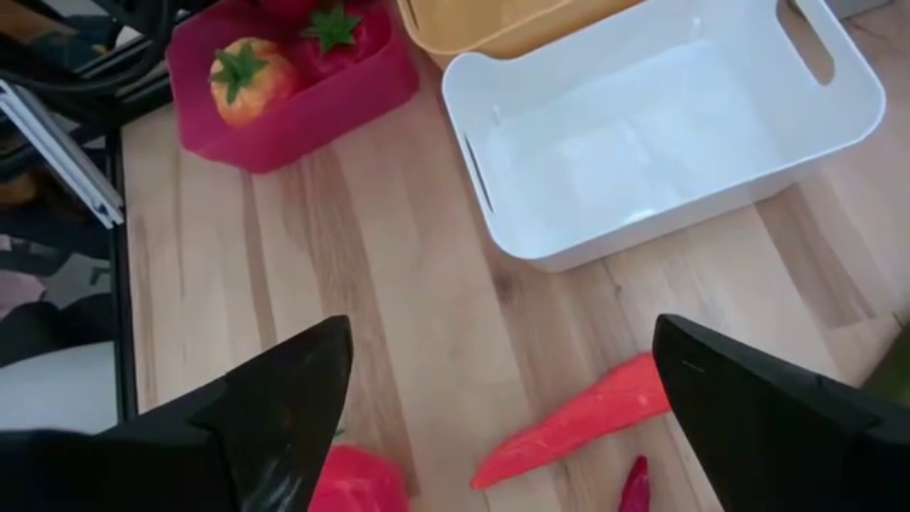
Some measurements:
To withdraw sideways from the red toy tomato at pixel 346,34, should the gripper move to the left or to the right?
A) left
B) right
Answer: B
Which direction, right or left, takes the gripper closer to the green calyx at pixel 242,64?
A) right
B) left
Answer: B
